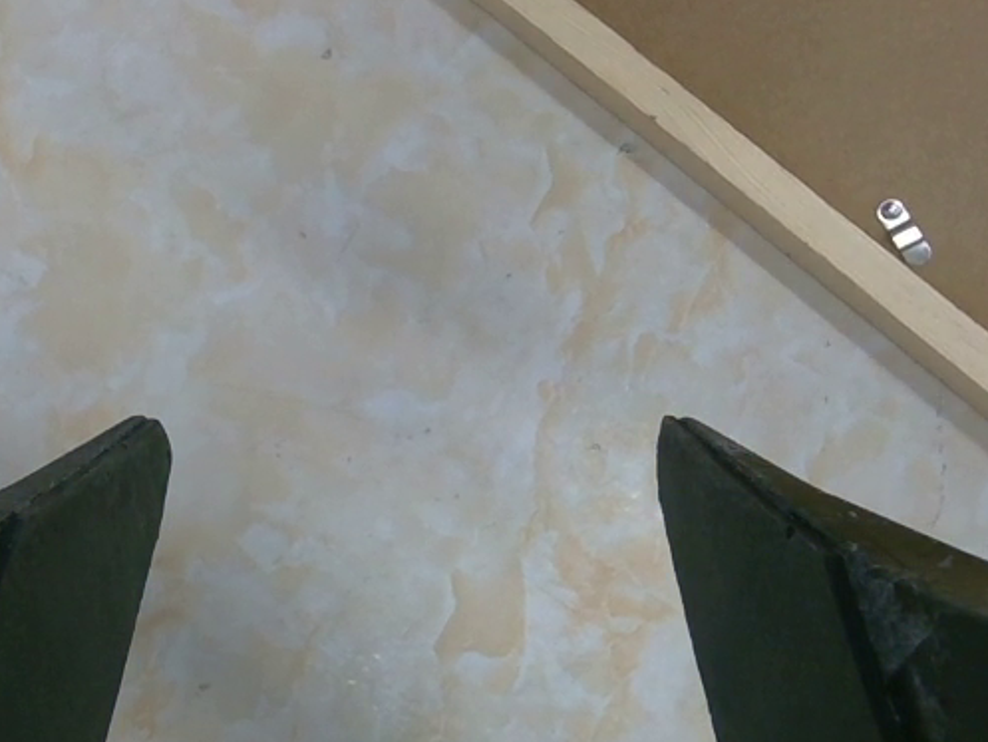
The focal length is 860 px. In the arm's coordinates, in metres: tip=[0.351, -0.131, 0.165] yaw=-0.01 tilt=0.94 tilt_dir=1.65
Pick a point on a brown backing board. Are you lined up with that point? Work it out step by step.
Brown backing board: pixel (949, 20)
Spot straight below the gripper: (460, 415)
Offset right in the picture ≈ 0.165 m
Offset up in the picture ≈ 0.133 m
Picture right, in the arm's axes = (cos(yaw), sin(yaw)) = (cos(-0.01), sin(-0.01)) = (1.000, -0.010)
Picture up, in the arm's axes = (-sin(yaw), cos(yaw)) = (0.010, 1.000)
Move = offset right × picture right + offset up × picture up = 0.165 × (1.000, -0.010) + 0.133 × (0.010, 1.000) = (0.166, 0.131) m
Target = tip + move = (0.351, -0.131) + (0.166, 0.131) = (0.517, 0.000) m
Length of the move = √(0.166² + 0.131²) = 0.211 m
Lined up (within 0.02 m)? 0.211 ≥ 0.02, so no
